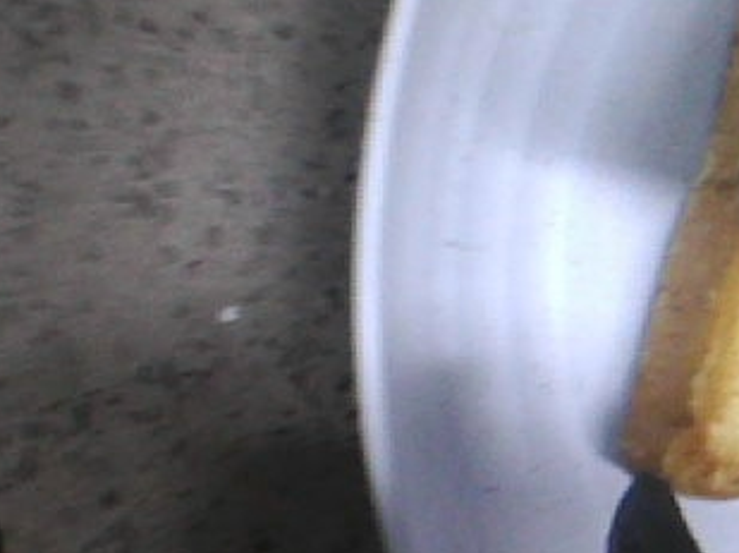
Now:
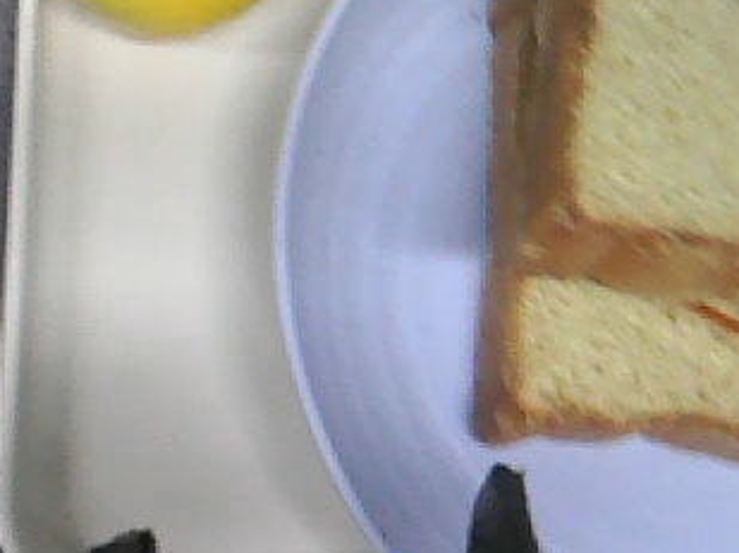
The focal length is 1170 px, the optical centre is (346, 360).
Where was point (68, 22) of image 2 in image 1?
out of view
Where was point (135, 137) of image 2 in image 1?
out of view
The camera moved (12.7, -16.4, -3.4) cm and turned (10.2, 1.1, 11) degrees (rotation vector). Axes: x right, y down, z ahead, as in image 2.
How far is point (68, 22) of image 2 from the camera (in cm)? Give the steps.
Match in image 1: out of view, so can't triangulate
Depth: about 26.7 cm
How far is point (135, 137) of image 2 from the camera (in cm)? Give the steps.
Match in image 1: out of view, so can't triangulate
Depth: about 26.8 cm
